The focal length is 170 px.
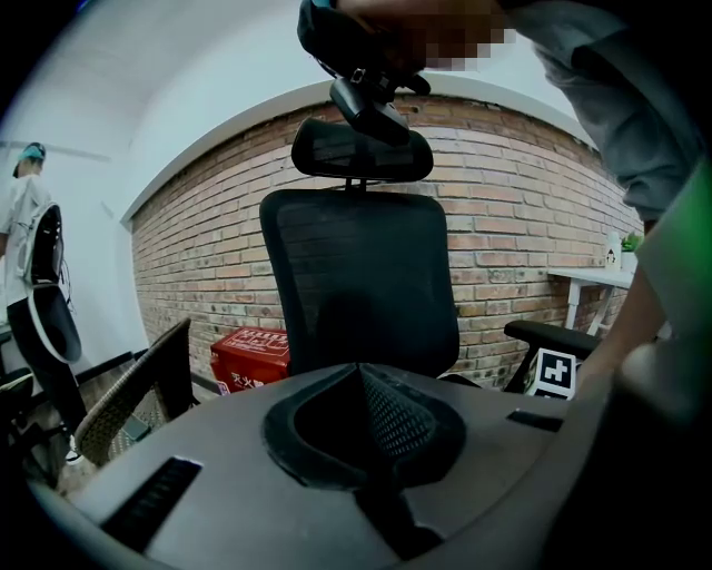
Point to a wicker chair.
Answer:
(135, 402)

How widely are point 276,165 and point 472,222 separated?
781 millimetres

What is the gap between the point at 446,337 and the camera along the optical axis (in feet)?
1.35

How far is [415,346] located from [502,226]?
0.53m

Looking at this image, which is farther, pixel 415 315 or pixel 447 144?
pixel 447 144

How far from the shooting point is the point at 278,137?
0.54m

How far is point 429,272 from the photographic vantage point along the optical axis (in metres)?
0.44

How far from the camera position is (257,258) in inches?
25.10

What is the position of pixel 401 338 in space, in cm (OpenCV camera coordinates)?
(11.0, 14.0, 39.1)

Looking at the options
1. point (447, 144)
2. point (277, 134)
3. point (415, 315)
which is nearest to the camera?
point (415, 315)

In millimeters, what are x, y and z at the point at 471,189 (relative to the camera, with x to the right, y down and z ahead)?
(403, -325, 476)

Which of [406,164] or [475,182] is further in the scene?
[475,182]

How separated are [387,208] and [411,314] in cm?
30.1

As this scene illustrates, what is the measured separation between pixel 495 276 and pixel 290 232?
0.69 metres

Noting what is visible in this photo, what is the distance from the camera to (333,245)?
394 millimetres

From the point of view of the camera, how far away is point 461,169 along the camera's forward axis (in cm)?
47.0

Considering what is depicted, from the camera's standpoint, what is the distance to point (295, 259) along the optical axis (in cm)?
36.6

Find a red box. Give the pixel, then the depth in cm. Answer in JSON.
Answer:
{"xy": [250, 355], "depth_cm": 47.9}

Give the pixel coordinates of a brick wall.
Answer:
(512, 224)

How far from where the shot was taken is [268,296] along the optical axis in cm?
65.6
